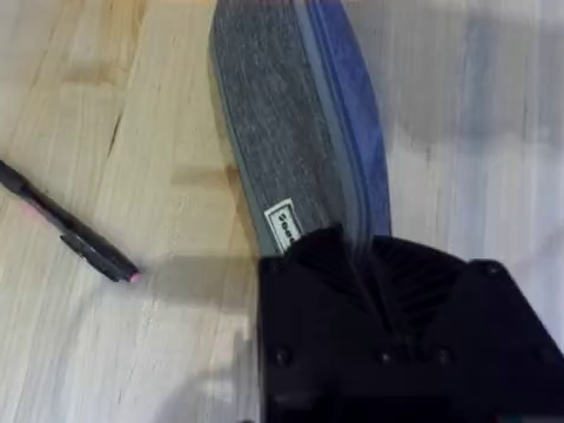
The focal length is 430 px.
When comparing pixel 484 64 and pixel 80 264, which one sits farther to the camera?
pixel 484 64

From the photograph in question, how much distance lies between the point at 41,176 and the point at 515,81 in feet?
1.086

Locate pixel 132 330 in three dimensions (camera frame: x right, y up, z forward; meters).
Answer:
(-0.091, -0.073, 0.254)

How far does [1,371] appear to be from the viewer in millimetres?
243

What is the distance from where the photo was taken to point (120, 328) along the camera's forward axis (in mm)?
254

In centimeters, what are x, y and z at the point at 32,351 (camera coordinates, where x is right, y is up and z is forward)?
(-15.0, -8.5, 24.7)

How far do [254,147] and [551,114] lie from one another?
221 millimetres

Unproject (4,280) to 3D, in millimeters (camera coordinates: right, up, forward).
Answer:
(-174, -43, 255)

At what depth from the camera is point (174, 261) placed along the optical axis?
266 millimetres

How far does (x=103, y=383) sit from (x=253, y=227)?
12.9 centimetres

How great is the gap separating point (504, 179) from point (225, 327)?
20.7 centimetres

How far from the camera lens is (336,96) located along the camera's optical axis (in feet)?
0.623

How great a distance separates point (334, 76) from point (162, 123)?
5.58 inches

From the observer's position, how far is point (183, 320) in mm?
258

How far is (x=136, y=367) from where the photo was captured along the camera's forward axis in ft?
0.817

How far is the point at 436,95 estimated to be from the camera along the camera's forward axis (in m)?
0.306

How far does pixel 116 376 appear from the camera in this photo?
247 millimetres

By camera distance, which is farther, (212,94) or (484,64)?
(484,64)

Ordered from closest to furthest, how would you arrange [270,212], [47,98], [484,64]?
[270,212]
[47,98]
[484,64]

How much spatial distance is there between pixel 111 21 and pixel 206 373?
252 mm

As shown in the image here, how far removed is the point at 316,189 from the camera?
0.646 ft

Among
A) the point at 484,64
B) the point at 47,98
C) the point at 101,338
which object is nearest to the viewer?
the point at 101,338
